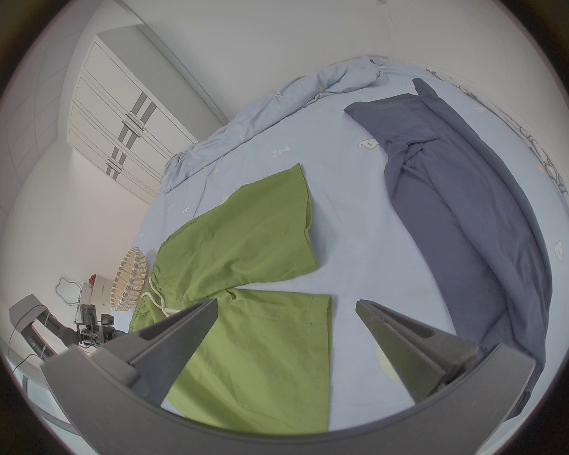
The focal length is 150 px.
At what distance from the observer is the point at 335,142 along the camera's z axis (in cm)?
30.9

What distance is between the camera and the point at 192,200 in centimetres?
52.0

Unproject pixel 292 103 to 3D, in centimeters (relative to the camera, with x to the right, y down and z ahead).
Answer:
(3.5, -48.3, 49.5)

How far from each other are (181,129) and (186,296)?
1351mm

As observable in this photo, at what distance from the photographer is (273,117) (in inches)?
20.44

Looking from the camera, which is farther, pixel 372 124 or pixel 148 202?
pixel 148 202

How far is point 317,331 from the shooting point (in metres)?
0.154

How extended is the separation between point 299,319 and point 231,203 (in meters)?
0.263

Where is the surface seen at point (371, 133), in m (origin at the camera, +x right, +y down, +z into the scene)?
(0.185, -0.198, 0.263)

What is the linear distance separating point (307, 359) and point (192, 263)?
0.952 ft

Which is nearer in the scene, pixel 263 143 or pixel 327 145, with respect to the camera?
pixel 327 145

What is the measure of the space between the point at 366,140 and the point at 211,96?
65.64 inches

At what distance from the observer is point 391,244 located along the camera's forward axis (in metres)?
0.164

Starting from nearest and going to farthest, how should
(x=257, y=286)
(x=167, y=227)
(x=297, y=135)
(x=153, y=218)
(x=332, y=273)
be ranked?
(x=332, y=273) → (x=257, y=286) → (x=297, y=135) → (x=167, y=227) → (x=153, y=218)

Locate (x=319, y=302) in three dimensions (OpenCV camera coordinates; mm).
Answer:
(43, 89, 170)

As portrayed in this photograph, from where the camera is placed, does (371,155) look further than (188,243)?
No

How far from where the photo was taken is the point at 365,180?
0.740 feet

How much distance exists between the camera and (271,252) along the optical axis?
0.693 feet

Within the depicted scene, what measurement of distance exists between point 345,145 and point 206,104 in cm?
167.5

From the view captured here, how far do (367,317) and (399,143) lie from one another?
0.280 meters

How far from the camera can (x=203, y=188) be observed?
0.516 metres

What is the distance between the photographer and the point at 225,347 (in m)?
0.184

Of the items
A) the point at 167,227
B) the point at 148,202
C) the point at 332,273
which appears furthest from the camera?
the point at 148,202
